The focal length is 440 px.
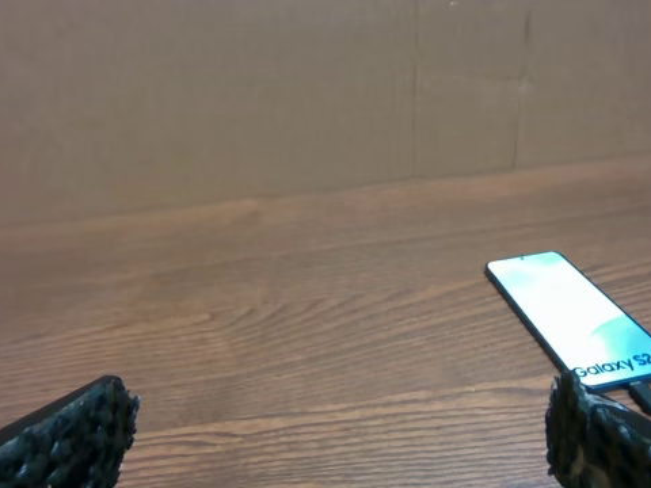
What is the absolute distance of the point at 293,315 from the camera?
390mm

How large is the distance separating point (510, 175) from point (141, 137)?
0.501 metres

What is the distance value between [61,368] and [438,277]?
0.332 meters

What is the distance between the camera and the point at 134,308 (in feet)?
1.396

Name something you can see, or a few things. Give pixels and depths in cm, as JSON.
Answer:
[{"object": "table", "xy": [250, 298], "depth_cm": 41.8}]

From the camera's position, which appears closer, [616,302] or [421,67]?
[616,302]

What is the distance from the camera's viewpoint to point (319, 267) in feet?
1.483

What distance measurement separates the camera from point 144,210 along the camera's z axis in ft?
2.057

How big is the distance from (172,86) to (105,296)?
0.272m

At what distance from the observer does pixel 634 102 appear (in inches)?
23.34

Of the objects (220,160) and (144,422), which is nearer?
(144,422)

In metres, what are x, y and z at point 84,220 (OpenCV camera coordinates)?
(-0.331, -0.033, 0.620)

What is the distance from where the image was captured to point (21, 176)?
60.2 centimetres

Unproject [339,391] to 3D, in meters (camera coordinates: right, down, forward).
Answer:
(0.010, 0.104, 0.310)

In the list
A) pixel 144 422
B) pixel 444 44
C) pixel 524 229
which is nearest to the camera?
pixel 144 422

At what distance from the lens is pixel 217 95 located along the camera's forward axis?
22.16 inches

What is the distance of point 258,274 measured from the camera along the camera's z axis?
0.454m

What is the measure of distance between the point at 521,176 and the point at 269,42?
37.7cm
